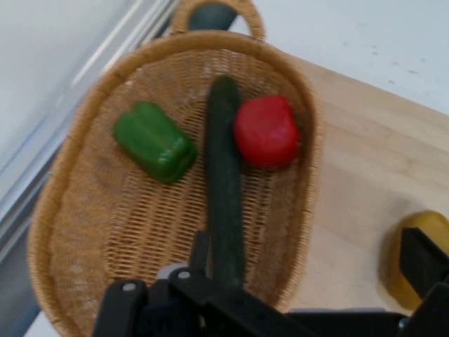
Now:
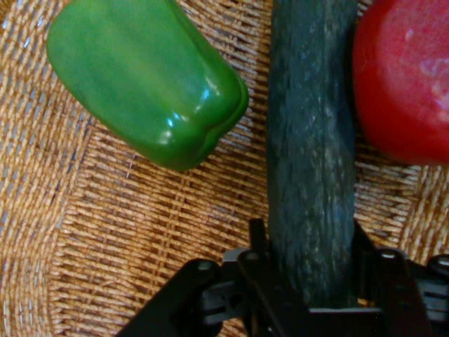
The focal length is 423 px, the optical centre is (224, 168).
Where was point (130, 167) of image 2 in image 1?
[144, 189]
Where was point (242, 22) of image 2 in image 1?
[195, 124]
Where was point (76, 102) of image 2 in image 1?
[119, 162]
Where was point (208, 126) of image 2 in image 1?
[179, 155]
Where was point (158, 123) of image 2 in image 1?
[158, 153]
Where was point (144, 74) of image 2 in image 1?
[152, 135]
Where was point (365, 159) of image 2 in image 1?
[252, 173]
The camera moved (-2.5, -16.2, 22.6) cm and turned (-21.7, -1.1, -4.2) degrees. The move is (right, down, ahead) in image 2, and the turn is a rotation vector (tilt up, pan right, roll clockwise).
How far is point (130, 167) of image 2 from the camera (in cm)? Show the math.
Same point in image 1: (144, 189)
Lens distortion: small
Corrected for the turn = (144, 189) rotated by (21.7, 1.1, 4.2) degrees = (153, 18)
Disparity in y = 18 − 167 = -149 px
Pixels from centre = 18 − 168 = -150 px
Depth = (focal length × move down − pixels from centre × move ahead) / disparity = (423 × (-16.2) − (-150) × 22.6) / (-149) = (-6852.6 − (-3390)) / (-149) = -3462.6 / (-149) = 23.2 cm
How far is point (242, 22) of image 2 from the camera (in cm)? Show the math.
Same point in image 1: (195, 124)
Lens distortion: small
Corrected for the turn = (195, 124) rotated by (21.7, 1.1, 4.2) degrees = (210, -55)
Disparity in y = -55 − 22 = -77 px
Pixels from centre = -55 − 168 = -223 px
Depth = (focal length × move down − pixels from centre × move ahead) / disparity = (423 × (-16.2) − (-223) × 22.6) / (-77) = (-6852.6 − (-5039.8)) / (-77) = -1812.8 / (-77) = 23.5 cm
